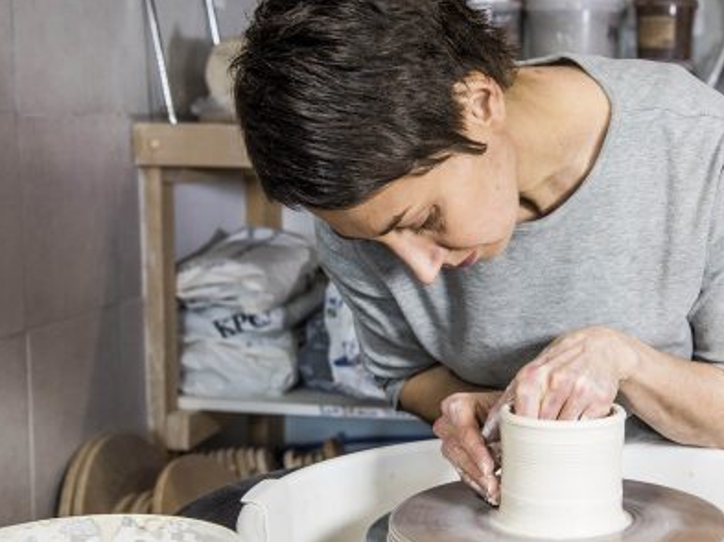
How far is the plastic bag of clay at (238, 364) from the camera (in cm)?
236.5
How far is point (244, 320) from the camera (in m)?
2.36
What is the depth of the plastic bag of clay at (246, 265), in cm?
235.0
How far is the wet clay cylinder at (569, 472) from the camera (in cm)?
95.8
